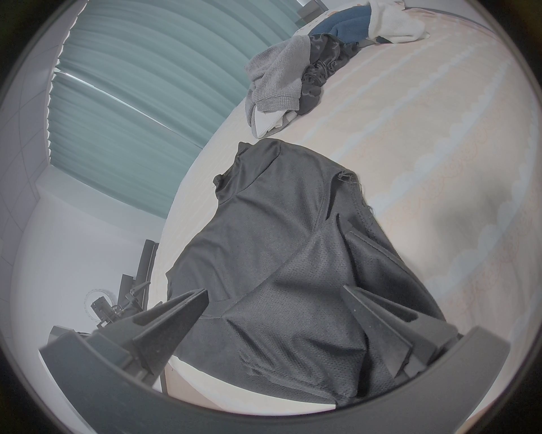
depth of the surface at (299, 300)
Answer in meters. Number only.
0.110
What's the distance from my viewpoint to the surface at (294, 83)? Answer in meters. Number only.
0.202
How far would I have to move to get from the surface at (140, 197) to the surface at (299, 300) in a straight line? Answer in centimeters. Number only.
261.1
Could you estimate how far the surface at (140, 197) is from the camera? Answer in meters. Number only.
1.748
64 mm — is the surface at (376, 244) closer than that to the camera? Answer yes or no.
no
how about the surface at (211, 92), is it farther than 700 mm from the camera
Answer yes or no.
yes
